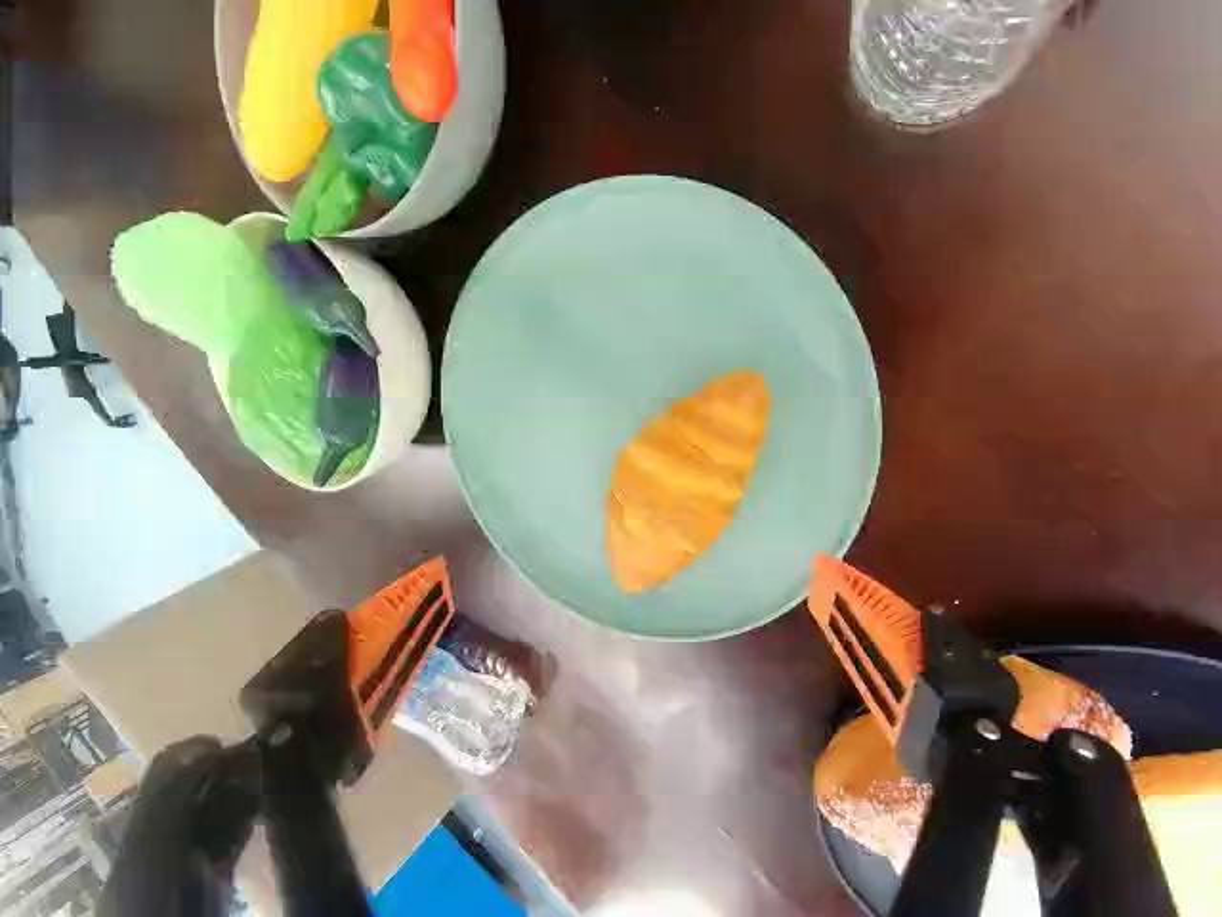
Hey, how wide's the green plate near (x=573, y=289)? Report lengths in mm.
252 millimeters

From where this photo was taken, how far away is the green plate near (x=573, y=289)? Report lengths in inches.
9.9 inches

